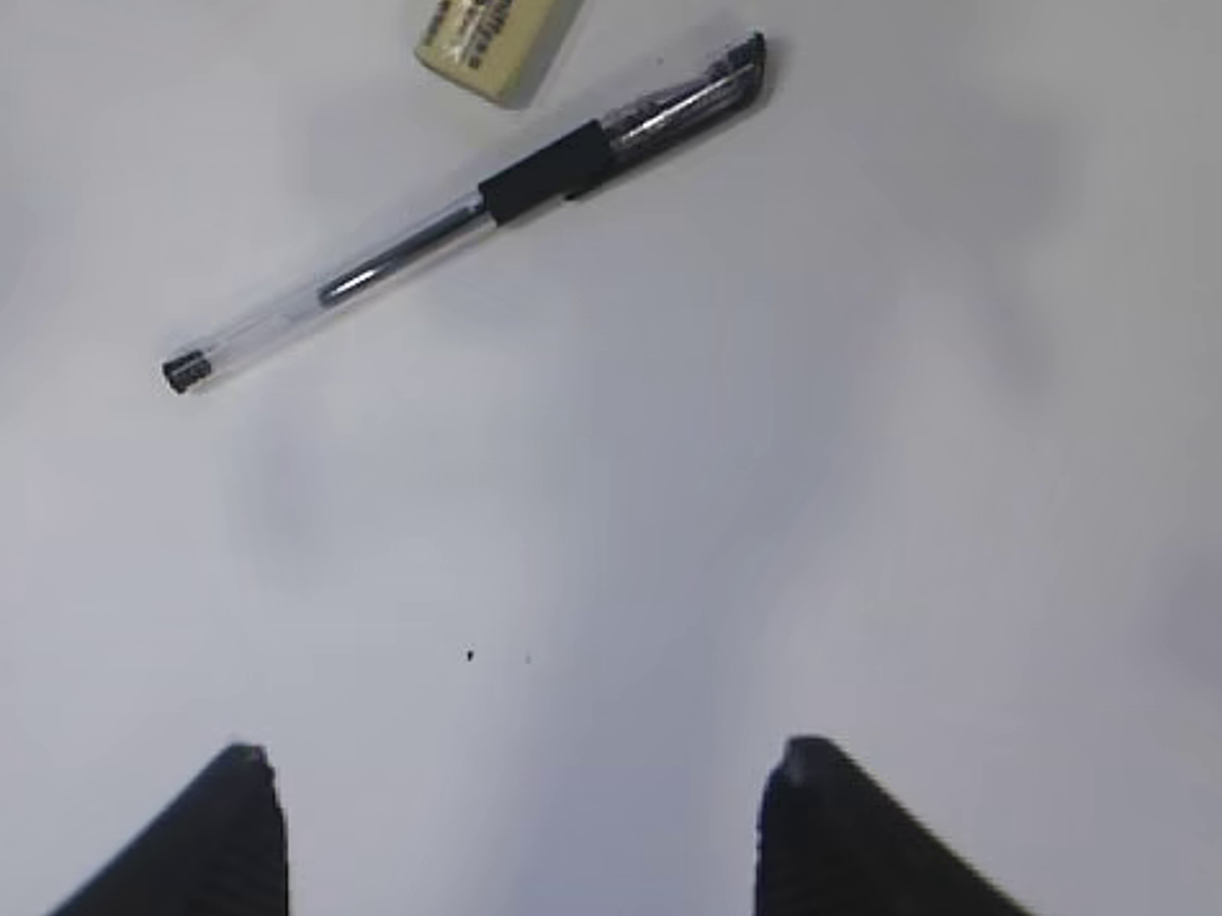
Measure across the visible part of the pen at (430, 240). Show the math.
Physical span: about 14.8 cm
Edges: (167, 380), (765, 64)
Span in the image = sqrt((765 - 167)^2 + (380 - 64)^2) = 676 px
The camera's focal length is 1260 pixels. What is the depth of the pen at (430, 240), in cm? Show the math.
Depth = focal length * physical span / span in the image = 1260 * 14.8 / 676 = 27.6 cm
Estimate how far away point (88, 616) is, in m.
0.302
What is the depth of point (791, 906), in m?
0.107
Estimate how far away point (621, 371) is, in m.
0.283
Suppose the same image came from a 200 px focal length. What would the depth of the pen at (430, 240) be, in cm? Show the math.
Depth = focal length * physical span / span in the image = 200 * 14.8 / 676 = 4.4 cm
